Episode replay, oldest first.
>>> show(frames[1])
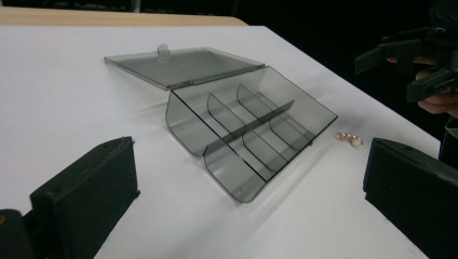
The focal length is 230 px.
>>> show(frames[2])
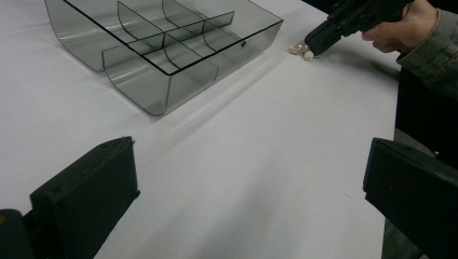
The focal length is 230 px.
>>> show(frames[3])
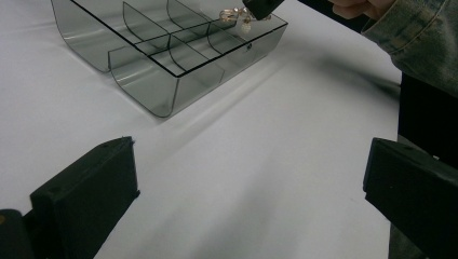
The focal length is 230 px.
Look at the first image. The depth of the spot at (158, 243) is 163 mm.
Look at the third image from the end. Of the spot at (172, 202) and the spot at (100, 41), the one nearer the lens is the spot at (172, 202).
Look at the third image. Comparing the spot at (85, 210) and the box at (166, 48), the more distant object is the box at (166, 48).
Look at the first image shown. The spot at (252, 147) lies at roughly 266 mm from the camera.
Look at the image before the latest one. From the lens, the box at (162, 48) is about 214 mm away.
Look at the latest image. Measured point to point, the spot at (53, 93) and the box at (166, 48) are 95 mm apart.
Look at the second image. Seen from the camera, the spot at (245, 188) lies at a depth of 155 mm.
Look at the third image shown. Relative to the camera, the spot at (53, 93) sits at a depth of 157 mm.
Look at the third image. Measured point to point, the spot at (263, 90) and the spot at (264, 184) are 110 mm apart.
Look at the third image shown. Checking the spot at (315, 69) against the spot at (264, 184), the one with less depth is the spot at (264, 184).
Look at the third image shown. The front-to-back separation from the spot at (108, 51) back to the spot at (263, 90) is 79 mm.
